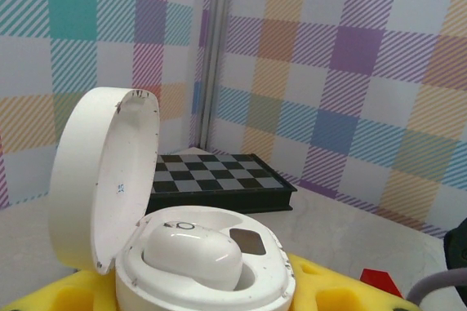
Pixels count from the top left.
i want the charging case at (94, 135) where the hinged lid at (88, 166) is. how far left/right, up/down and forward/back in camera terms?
0.0 cm left, 0.6 cm down, 0.2 cm back.
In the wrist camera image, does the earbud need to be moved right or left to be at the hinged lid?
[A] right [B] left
B
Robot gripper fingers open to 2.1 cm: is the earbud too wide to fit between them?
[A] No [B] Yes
A
